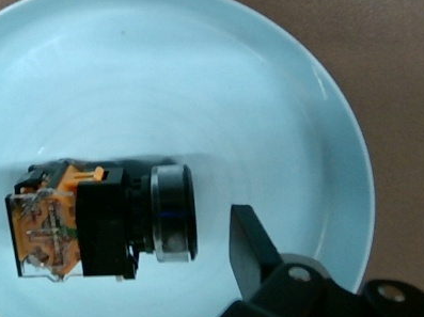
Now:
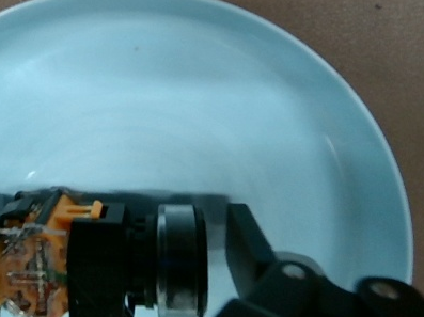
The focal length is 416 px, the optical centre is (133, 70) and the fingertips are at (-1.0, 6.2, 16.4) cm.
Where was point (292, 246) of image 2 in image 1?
[273, 198]
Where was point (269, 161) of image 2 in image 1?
[248, 123]
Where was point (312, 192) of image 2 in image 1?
[287, 149]
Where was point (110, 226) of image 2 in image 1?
[111, 187]
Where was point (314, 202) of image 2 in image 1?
[290, 157]
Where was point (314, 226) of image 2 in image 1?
[292, 179]
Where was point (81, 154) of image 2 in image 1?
[83, 128]
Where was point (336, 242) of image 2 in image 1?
[312, 192]
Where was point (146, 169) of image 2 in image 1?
[140, 137]
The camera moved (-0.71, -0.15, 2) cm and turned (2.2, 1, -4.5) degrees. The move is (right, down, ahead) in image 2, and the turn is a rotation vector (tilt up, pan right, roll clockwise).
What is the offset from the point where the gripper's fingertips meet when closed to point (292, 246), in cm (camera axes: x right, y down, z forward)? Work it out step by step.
In image 1: (273, 198)
Lens distortion: small
With the camera's turn undone = (273, 198) rotated by (-2.2, -1, 4.5) degrees = (256, 225)
Parallax in x = 256 - 292 = -36 px
Pixels from centre = 256 - 133 = 123 px
Depth = (focal length * move right - pixels from centre * move ahead) / parallax = (416 * (-0.71) - 123 * 2) / (-36) = (-295.36 - 246) / (-36) = -541.36 / (-36) = 15.0 cm
Right of the camera = (x - centre x) * depth / focal length = (292 - 133) * 15.0 / 416 = 5.7 cm
Down from the camera = (y - centre y) * depth / focal length = (246 - 70) * 15.0 / 416 = 6.3 cm
From the fingertips = (right, down, depth) - fingertips = (5.7, 6.3, 15.0) - (-1.0, 6.2, 16.4) = (6.7, 0.1, -1.4) cm
Would the fingertips close on that exact spot? no
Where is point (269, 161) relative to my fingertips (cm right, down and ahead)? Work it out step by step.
In image 1: (248, 123)
Lens distortion: small
With the camera's turn undone = (248, 123) rotated by (-2.2, -1, 4.5) degrees = (236, 148)
Parallax in x = 236 - 269 = -33 px
Pixels from centre = 236 - 133 = 103 px
Depth = (focal length * move right - pixels from centre * move ahead) / parallax = (416 * (-0.71) - 103 * 2) / (-33) = (-295.36 - 206) / (-33) = -501.36 / (-33) = 15.2 cm
Right of the camera = (x - centre x) * depth / focal length = (269 - 133) * 15.2 / 416 = 5.0 cm
Down from the camera = (y - centre y) * depth / focal length = (161 - 70) * 15.2 / 416 = 3.3 cm
From the fingertips = (right, down, depth) - fingertips = (5.0, 3.3, 15.2) - (-1.0, 6.2, 16.4) = (6.0, -2.9, -1.2) cm
Would the fingertips close on that exact spot? no
